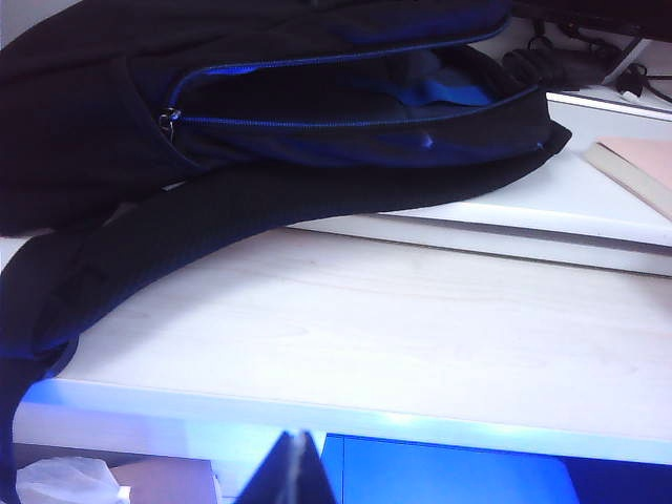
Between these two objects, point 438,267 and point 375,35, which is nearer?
point 375,35

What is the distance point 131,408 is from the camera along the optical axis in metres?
0.26

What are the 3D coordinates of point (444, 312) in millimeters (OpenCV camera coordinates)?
(71, 42, 339)

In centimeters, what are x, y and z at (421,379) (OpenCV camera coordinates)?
(4.6, 7.6, 28.8)

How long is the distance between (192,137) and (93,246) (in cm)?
8.3

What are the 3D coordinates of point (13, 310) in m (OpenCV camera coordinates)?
(-0.161, 0.028, 0.233)

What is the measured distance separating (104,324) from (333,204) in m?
0.16

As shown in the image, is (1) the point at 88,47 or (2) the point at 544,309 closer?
(1) the point at 88,47

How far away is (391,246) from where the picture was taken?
391 millimetres

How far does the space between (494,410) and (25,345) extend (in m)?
0.25

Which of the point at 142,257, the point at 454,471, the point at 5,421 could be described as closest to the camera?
the point at 5,421

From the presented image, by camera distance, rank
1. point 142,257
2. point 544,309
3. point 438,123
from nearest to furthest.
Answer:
point 142,257 → point 438,123 → point 544,309

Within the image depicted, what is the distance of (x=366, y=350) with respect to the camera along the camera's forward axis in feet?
0.98

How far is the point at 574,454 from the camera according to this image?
283 mm

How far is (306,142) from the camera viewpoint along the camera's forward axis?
29.1 centimetres

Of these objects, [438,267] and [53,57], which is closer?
[53,57]

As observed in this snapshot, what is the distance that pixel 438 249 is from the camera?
0.40 metres

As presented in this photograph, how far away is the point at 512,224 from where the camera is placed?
370 millimetres

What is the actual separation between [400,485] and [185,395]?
815 millimetres

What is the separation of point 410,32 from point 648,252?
274mm

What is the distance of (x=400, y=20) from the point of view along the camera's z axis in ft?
0.94

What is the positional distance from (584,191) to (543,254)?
0.07 metres

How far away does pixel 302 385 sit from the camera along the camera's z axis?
0.881 ft
